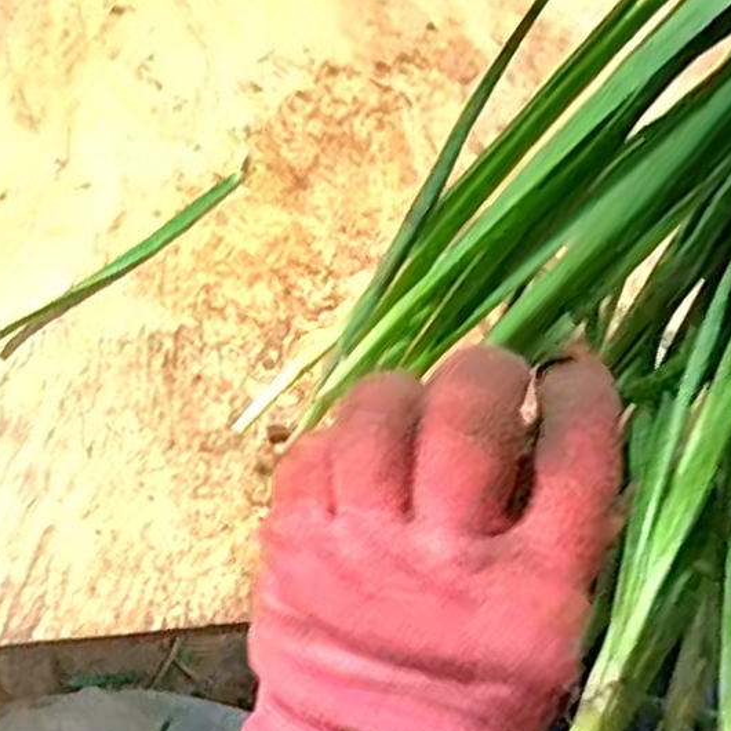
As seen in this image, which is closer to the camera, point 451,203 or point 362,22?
point 451,203

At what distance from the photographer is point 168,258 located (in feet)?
1.309

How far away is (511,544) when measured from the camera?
0.209 meters

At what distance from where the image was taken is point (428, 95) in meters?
0.475

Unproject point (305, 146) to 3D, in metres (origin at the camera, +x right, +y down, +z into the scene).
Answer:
(-0.029, -0.100, 0.445)

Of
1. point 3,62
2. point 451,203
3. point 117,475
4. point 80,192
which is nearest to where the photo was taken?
point 451,203

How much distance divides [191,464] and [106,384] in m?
0.050

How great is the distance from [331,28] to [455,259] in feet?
0.880

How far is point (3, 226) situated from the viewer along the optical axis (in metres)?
0.399

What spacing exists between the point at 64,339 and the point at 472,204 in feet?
0.579

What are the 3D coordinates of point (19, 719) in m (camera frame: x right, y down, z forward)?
(-0.193, 0.197, 0.478)

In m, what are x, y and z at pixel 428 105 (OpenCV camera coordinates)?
(0.028, -0.123, 0.470)

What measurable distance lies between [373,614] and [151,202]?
0.872 ft

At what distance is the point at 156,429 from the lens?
0.348m

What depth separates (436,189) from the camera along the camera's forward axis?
297 mm

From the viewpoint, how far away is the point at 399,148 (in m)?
0.450

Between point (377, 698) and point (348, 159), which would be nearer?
point (377, 698)

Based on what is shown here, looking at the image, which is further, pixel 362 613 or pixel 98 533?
pixel 98 533

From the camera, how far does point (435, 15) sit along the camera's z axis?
51.0cm

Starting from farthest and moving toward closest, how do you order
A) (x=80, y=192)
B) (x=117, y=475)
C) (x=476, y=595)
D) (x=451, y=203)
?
(x=80, y=192) → (x=117, y=475) → (x=451, y=203) → (x=476, y=595)

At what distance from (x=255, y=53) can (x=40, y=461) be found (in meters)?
0.248

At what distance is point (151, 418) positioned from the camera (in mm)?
351

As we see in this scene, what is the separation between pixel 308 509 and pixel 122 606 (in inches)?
4.70
